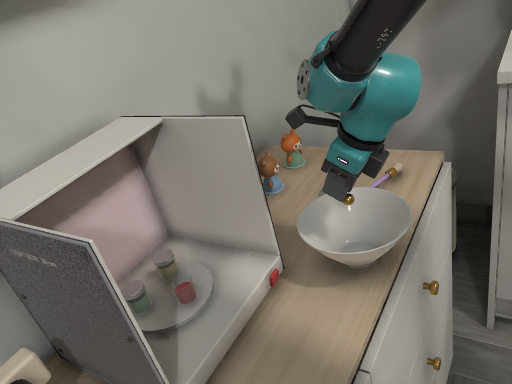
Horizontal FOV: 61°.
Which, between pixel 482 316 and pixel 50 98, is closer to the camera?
pixel 50 98

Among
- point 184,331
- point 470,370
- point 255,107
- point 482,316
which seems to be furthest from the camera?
point 482,316

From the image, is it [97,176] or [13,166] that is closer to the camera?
[13,166]

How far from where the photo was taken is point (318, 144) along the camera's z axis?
1.582 metres

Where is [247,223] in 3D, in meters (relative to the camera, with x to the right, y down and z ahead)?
(-0.015, 0.055, 0.757)

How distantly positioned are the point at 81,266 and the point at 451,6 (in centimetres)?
155.8

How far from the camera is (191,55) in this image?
38.55 inches

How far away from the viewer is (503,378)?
4.323 feet

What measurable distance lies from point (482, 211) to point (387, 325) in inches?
57.72

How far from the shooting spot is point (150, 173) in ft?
2.690

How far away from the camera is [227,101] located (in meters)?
1.105

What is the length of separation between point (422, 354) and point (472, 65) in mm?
1152

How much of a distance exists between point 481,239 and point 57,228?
1.720 meters

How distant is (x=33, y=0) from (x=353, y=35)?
51.8 cm

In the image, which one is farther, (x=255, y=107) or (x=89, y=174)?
(x=255, y=107)

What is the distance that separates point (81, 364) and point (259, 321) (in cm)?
28.9

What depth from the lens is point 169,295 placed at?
72.9 centimetres

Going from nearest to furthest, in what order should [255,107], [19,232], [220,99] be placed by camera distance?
[19,232] → [220,99] → [255,107]

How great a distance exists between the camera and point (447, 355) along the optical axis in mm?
1233

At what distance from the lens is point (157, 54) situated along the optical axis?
894mm

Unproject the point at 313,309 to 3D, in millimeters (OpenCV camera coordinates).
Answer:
(92, 187, 692)

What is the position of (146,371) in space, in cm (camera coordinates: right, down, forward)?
(-13.9, 22.8, 55.1)

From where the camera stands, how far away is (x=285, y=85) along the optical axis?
1344 mm
